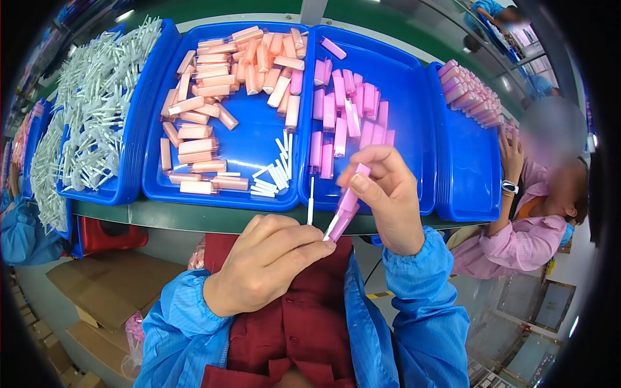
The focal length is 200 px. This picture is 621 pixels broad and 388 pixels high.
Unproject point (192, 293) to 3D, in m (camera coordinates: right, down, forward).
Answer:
(-0.137, 0.122, 0.199)

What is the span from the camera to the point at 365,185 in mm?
178

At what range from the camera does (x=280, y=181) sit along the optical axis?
274 mm

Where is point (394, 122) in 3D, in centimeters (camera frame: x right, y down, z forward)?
(18.5, -15.1, 34.8)

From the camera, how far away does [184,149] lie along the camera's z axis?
228 millimetres

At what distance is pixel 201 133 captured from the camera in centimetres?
23.9

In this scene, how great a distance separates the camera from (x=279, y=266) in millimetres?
154

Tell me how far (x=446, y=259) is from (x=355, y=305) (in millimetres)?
140

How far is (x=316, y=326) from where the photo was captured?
0.21 meters

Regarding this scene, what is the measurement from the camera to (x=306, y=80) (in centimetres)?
25.4

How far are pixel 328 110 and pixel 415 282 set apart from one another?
27.8 cm

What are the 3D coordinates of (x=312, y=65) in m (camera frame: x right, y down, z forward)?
(0.016, -0.204, 0.257)

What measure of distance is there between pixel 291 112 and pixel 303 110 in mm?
22

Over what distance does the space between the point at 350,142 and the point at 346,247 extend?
0.31 metres

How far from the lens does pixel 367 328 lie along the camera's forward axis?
0.19 meters

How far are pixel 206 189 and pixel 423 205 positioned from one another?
354mm

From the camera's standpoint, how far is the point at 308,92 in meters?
0.25
